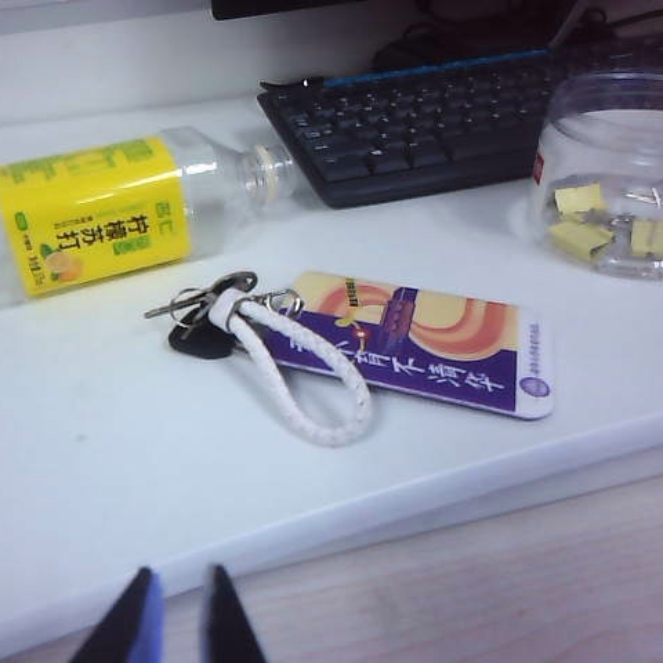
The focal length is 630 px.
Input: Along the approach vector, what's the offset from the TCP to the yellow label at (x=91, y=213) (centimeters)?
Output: 21.7 cm
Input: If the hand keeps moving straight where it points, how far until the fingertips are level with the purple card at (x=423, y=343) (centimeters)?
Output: 15.6 cm
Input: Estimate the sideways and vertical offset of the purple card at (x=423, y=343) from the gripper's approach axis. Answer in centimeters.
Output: 7.9 cm right / 4.7 cm down
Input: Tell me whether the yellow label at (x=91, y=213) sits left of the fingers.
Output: yes
